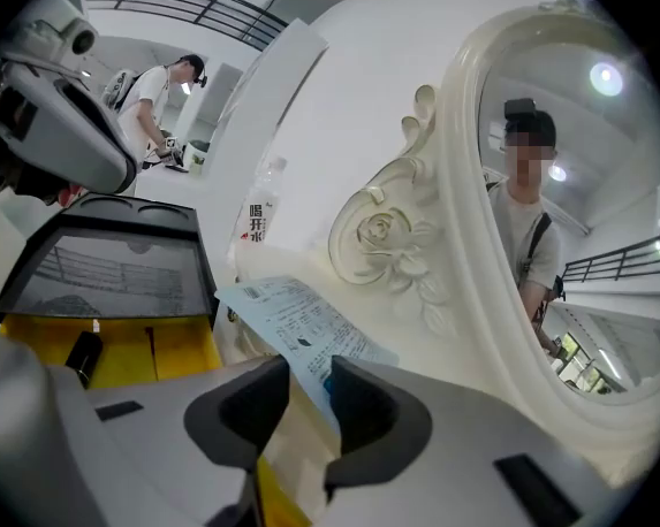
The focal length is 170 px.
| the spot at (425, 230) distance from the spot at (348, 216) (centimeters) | 10.7 |
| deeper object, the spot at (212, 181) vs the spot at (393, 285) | spot at (212, 181) |
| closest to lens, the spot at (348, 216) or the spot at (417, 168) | spot at (417, 168) |
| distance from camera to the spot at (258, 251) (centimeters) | 22.8 |
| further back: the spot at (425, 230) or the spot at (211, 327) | spot at (425, 230) |
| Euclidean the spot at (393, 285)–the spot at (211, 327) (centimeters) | 19.6 |
